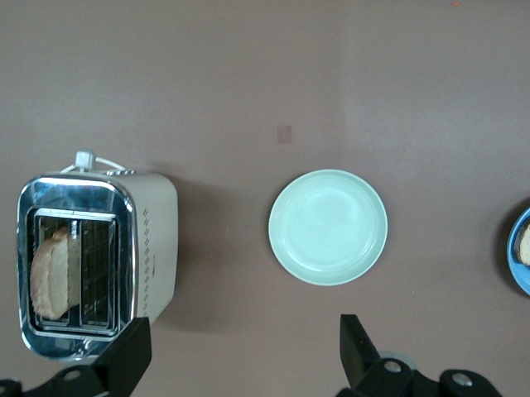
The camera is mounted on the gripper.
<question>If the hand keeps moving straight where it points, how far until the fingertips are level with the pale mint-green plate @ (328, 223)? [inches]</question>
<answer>15.4 in</answer>
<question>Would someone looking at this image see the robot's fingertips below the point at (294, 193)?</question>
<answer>yes</answer>
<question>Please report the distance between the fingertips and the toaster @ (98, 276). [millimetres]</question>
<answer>349 mm</answer>
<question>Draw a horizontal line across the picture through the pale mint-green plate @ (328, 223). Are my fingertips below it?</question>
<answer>yes</answer>
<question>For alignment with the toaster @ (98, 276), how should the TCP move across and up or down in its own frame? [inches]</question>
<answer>left by 8.7 in / down by 2.5 in</answer>
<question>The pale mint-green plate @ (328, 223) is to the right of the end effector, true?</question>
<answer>yes</answer>
